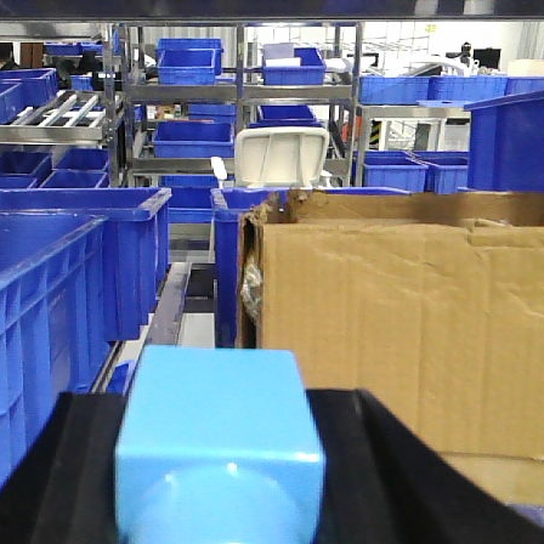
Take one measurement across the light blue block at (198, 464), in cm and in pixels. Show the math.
Actual size ~ 2.9 cm
Endpoints: (115, 464), (323, 464)
Size in pixels = 323 - 115 = 208 px
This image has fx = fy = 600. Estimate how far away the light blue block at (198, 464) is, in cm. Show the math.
Depth = focal length * actual size / size in pixels = 600 * 2.9 / 208 = 8.4 cm
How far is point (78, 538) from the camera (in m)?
0.076
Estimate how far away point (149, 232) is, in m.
0.785
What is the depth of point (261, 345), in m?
0.420
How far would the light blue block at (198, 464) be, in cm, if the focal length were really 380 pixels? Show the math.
Depth = focal length * actual size / size in pixels = 380 * 2.9 / 208 = 5.3 cm
